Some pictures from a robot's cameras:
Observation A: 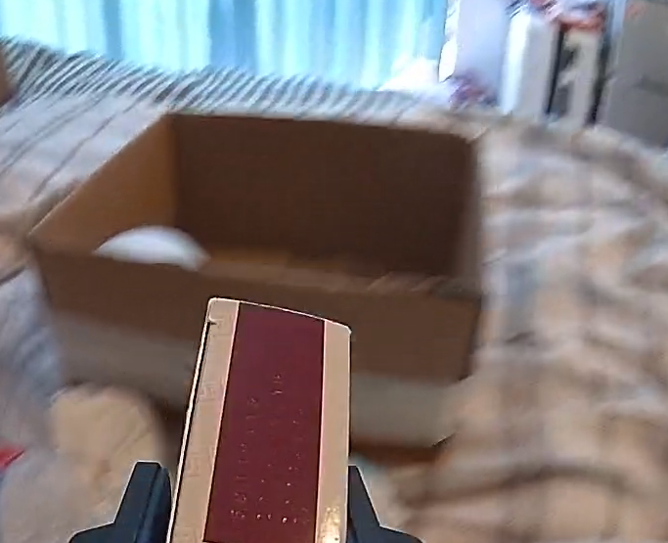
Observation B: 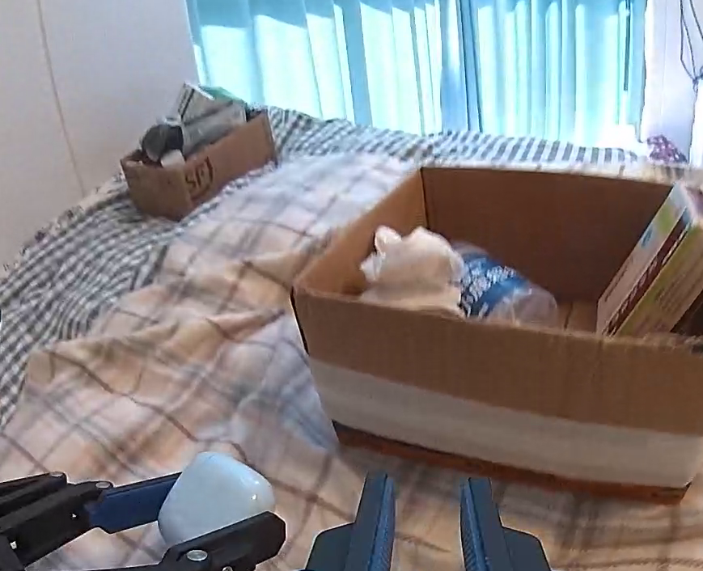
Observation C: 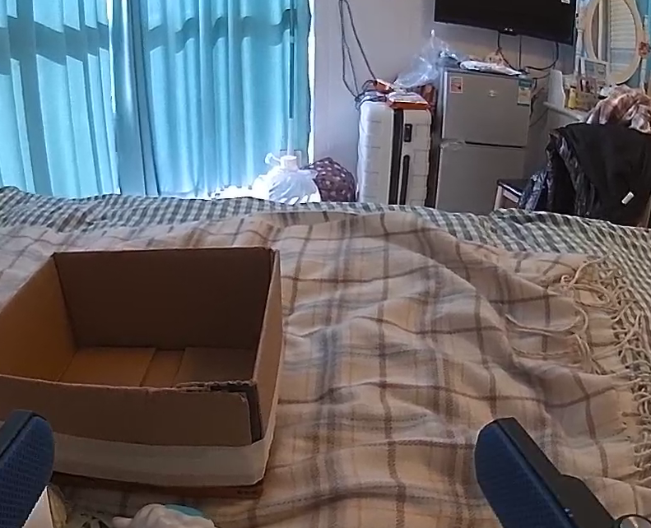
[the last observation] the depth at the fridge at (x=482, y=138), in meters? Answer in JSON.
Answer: {"estimate_m": 2.0}
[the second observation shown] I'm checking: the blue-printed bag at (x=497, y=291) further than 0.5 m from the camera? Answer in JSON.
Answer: {"estimate": false}
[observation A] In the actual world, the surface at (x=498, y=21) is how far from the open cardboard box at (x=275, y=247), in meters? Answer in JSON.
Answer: {"estimate_m": 2.1}
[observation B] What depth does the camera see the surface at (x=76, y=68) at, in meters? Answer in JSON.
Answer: {"estimate_m": 0.7}
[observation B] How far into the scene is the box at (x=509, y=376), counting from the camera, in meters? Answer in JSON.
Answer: {"estimate_m": 0.2}
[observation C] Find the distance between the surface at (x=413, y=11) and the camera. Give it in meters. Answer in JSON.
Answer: {"estimate_m": 2.2}
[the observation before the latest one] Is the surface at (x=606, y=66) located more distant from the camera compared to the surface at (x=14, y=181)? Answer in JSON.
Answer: {"estimate": true}
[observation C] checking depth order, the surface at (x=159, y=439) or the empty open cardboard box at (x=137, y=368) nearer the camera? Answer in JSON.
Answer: {"estimate": "surface at (x=159, y=439)"}
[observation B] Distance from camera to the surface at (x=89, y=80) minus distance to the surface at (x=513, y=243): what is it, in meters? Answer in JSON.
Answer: {"estimate_m": 0.4}
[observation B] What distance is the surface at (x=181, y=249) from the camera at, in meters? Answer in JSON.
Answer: {"estimate_m": 0.5}
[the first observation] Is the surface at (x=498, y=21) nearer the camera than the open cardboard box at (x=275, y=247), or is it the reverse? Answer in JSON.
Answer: {"estimate": "open cardboard box at (x=275, y=247)"}
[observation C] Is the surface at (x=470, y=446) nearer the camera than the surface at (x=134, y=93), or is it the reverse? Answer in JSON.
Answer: {"estimate": "surface at (x=470, y=446)"}
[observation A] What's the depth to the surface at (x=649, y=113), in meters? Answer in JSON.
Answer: {"estimate_m": 1.8}
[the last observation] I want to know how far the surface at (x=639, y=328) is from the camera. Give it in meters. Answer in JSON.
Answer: {"estimate_m": 0.5}
